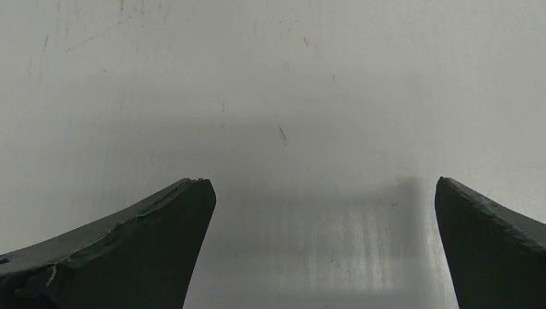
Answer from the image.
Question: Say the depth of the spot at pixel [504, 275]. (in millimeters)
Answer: The camera is 90 millimeters from the spot at pixel [504, 275].

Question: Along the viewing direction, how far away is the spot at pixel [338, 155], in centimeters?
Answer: 18.7 centimeters.

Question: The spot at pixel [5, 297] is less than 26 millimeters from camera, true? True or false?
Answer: False.

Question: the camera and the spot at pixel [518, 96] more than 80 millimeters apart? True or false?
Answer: True.

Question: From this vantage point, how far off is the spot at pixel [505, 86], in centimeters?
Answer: That's 19.1 centimeters.

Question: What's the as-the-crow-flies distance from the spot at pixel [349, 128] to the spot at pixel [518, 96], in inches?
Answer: Estimated: 3.6 inches.

